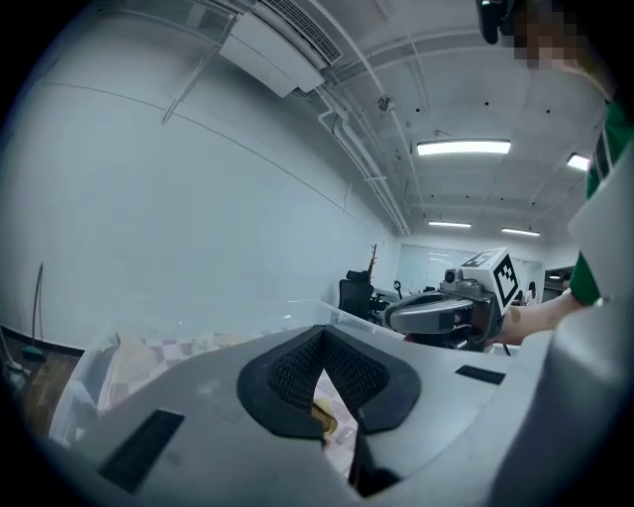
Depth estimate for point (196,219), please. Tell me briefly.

Roughly 1.01 metres.

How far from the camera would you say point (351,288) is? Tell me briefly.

About 2.17 metres.

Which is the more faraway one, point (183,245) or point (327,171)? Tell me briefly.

Point (327,171) is farther.

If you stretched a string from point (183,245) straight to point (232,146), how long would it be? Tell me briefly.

About 0.99 metres, straight-line.

